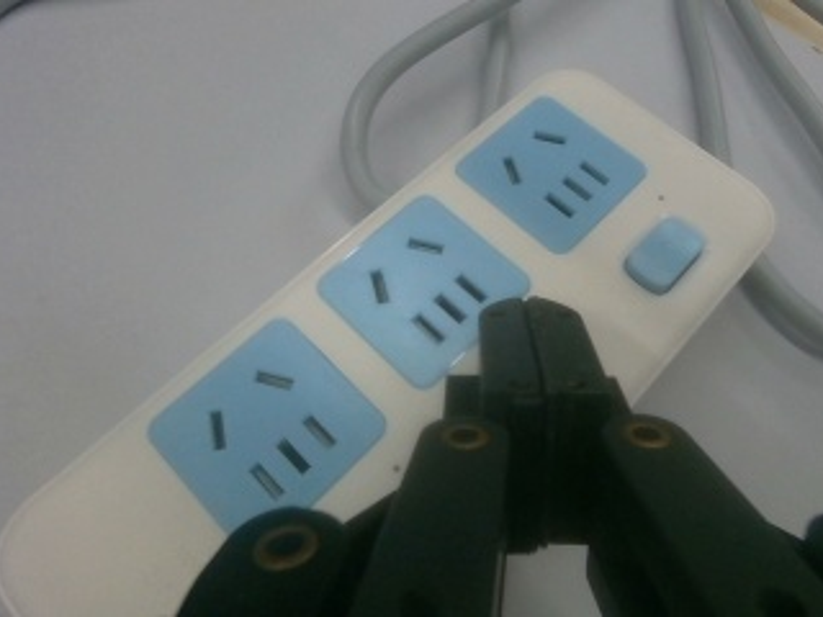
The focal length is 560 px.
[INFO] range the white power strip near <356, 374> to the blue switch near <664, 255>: 7.1 cm
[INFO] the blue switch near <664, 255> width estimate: 1.1 cm
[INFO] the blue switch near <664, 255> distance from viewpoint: 12.3 cm
